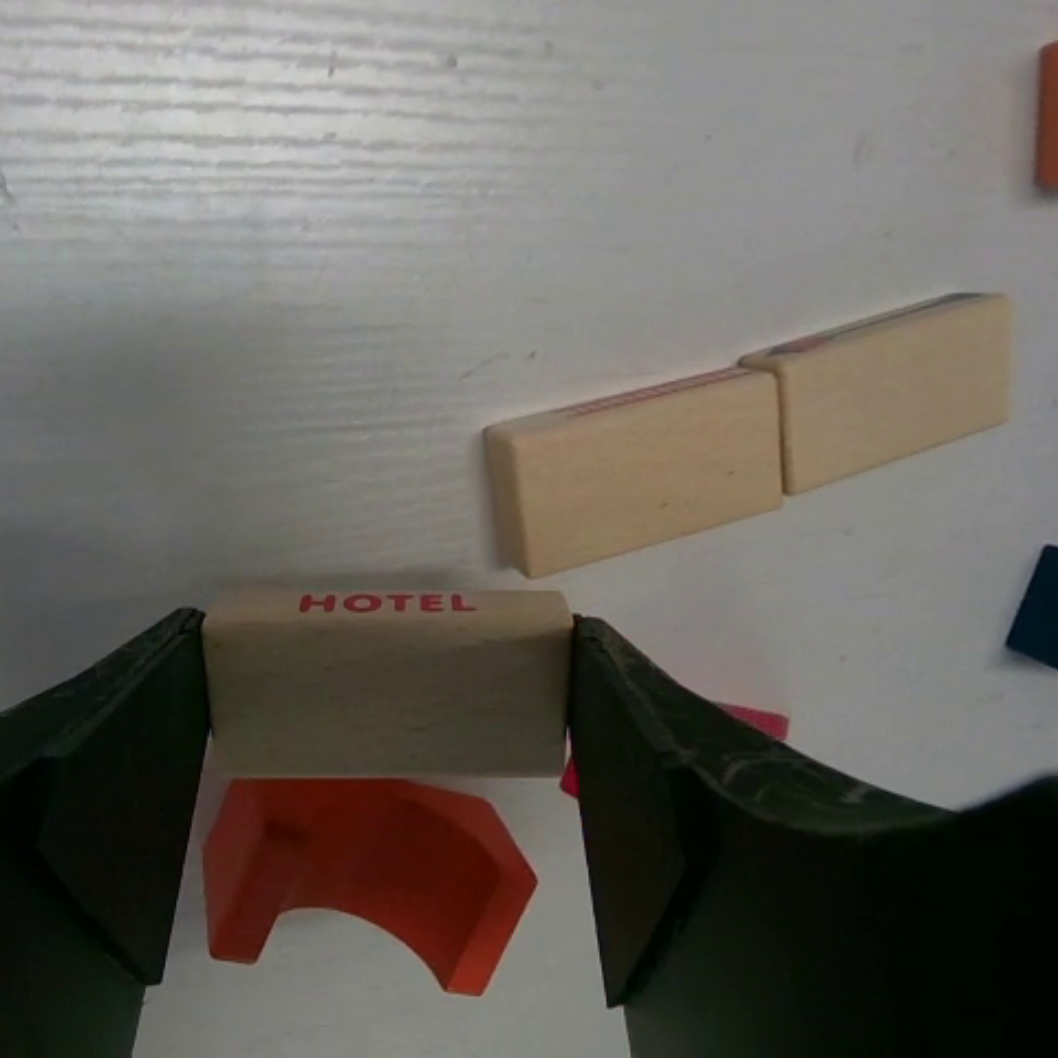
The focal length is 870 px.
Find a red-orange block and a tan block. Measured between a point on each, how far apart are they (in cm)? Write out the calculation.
Red-orange block: pixel (422, 860), depth ≈ 18.1 cm
Tan block: pixel (891, 386), depth ≈ 18.2 cm
Offset across the image ≈ 14.1 cm
Depth offset = 18.2 - 18.1 = 0.1 cm
Total distance = sqrt(offset across the image^2 + depth offset^2) = sqrt(14.1^2 + 0.1^2) = 14.1 cm
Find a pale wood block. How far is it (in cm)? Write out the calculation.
Pixel: (333, 684)
Edges: (387, 591), (387, 774)
Span in pixels = 774 - 591 = 183 px
Physical span ≈ 3.1 cm
Distance = focal length * physical span / span in pixels = 870 * 3.1 / 183 = 14.7 cm
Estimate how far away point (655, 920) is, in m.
0.090
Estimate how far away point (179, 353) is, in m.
0.153
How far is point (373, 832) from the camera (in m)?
0.177
